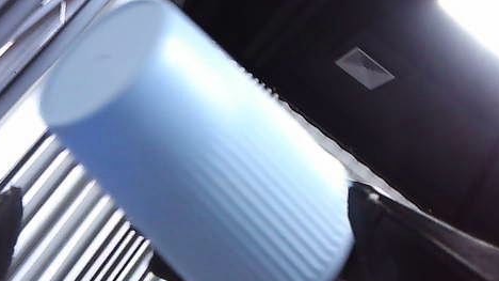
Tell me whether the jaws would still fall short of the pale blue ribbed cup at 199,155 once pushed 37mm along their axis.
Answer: Yep
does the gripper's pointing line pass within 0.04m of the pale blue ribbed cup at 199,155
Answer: Yep
